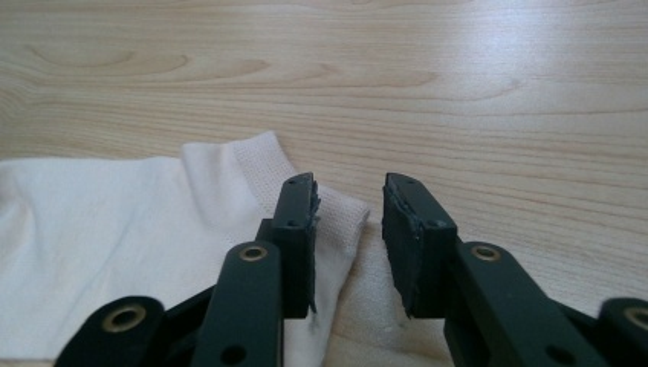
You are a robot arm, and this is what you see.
What is the depth value of the point at (407, 225)?
[A] 37 mm
[B] 162 mm
[C] 17 mm
[D] 77 mm

D

Give me the depth of the point at (440, 208).
[A] 77 mm
[B] 53 mm

A

How much is the distance from the point at (87, 190) to the point at (269, 201)?
[A] 59 mm
[B] 97 mm
[C] 160 mm

B

What's the range from the camera to the point at (427, 130)?
[A] 67 mm
[B] 133 mm
[C] 34 mm
[D] 17 mm

B

Give the 3D distance separating the point at (298, 90) and the point at (442, 196).
[A] 248 mm
[B] 83 mm
[C] 144 mm

B

depth of the point at (269, 201)
[A] 24 mm
[B] 115 mm
[C] 53 mm
[D] 250 mm

B

Camera-to-point at (87, 190) range?
[A] 625 mm
[B] 308 mm
[C] 75 mm
[D] 152 mm

D

